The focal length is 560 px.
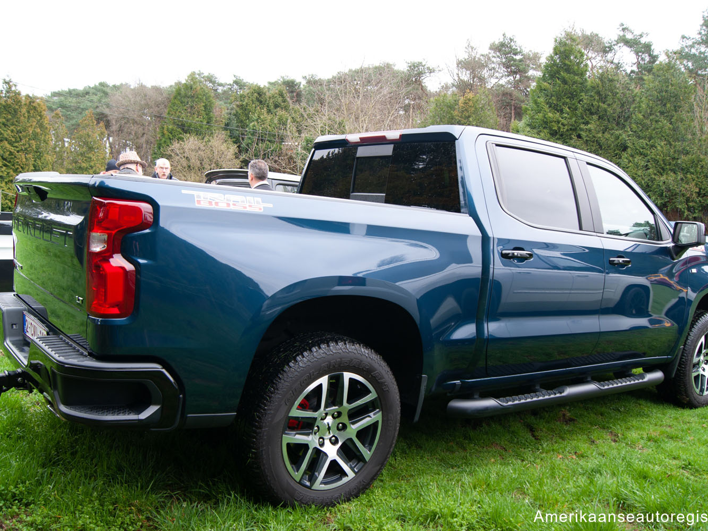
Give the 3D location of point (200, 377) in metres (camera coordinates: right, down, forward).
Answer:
(-0.61, 0.45, 2.24)

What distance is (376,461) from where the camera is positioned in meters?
2.74

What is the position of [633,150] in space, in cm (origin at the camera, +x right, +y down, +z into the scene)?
(1030, -424, 2069)

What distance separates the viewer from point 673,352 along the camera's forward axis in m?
4.33

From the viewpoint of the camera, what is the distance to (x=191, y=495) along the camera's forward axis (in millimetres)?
2674

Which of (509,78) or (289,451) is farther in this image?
(509,78)

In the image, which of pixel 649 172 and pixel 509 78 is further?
pixel 509 78

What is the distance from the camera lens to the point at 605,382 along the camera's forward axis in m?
3.87

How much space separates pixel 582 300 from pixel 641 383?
100cm

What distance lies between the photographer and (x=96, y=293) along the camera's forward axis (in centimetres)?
211

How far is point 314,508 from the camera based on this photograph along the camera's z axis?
254 centimetres

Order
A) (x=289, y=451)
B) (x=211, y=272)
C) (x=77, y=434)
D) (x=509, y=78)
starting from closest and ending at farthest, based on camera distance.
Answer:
(x=211, y=272) < (x=289, y=451) < (x=77, y=434) < (x=509, y=78)

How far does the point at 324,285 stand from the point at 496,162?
1.45 m

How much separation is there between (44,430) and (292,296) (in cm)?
179

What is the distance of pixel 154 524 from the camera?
96.2 inches

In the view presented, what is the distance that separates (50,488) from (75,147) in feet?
103

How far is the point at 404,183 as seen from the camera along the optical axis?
3394mm

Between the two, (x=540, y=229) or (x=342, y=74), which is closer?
(x=540, y=229)

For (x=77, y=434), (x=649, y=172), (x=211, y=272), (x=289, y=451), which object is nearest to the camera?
(x=211, y=272)

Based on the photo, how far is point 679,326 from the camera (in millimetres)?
4267

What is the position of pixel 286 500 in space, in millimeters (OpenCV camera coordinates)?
(-299, 1038, 2489)

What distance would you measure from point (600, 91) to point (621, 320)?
65.5 feet

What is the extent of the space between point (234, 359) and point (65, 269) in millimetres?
822
